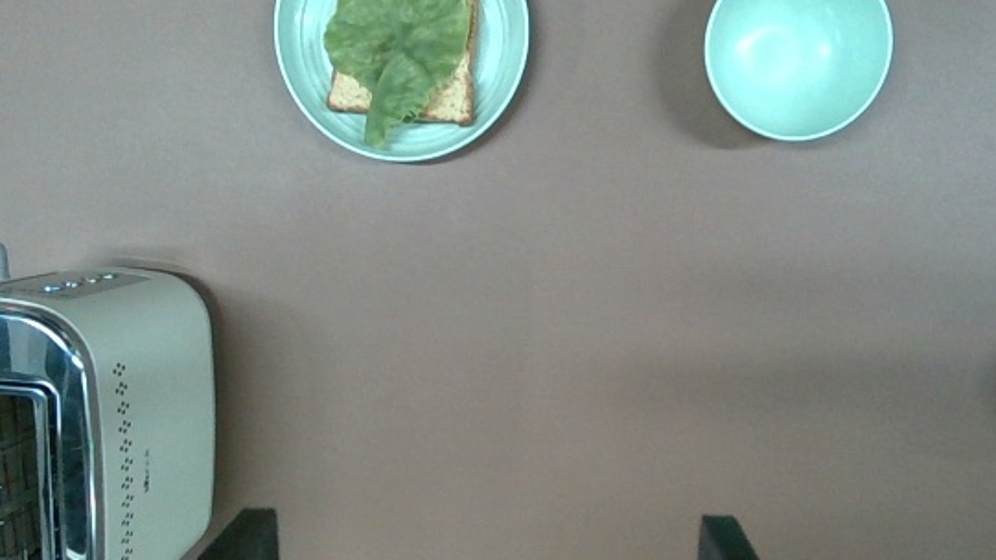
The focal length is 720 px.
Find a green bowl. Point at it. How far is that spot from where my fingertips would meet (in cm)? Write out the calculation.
Where the fingertips would meet: at (489, 554), depth ≈ 16.4 cm
Green bowl: at (799, 26), depth ≈ 55.1 cm
Ahead = object depth - fingertip depth = 55.1 - 16.4 = 38.7 cm
Right of the fingertips ≈ 21.7 cm
Down from the fingertips ≈ -26.2 cm
Total distance = √(ahead² + right² + down²) = √(38.7² + 21.7² + (-26.2)²) = 51.5 cm
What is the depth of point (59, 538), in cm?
46.1
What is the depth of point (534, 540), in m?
0.631
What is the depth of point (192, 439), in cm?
56.6
